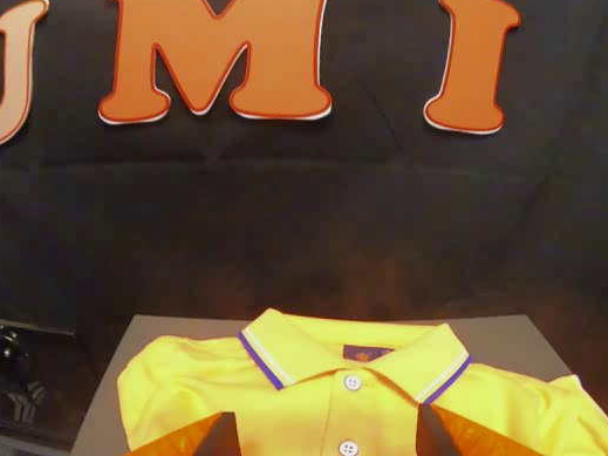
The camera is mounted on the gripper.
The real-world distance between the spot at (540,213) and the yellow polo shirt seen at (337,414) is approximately 77.0 centimeters.
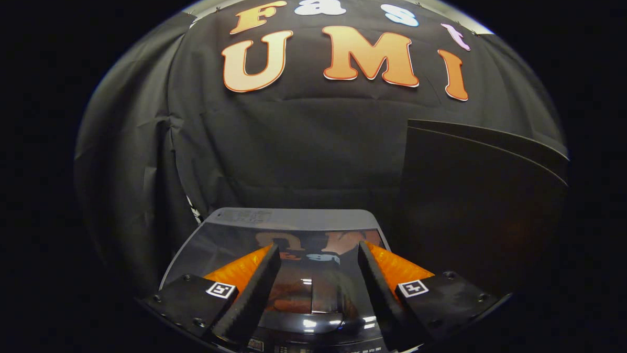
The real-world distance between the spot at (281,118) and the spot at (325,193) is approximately 24.9 centimeters.
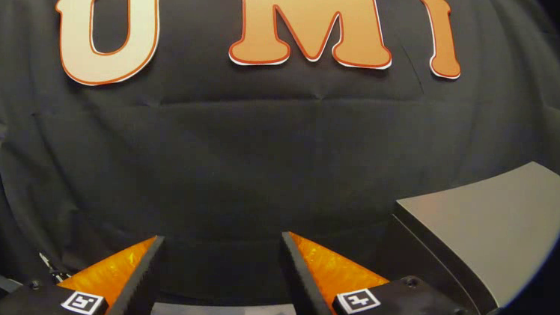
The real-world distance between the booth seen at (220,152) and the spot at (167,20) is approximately 30.1 centimeters.
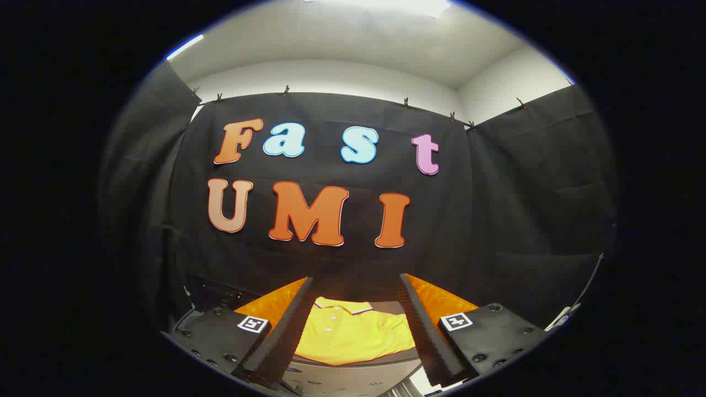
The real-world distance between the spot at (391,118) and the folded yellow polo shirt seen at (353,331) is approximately 133.3 centimeters.
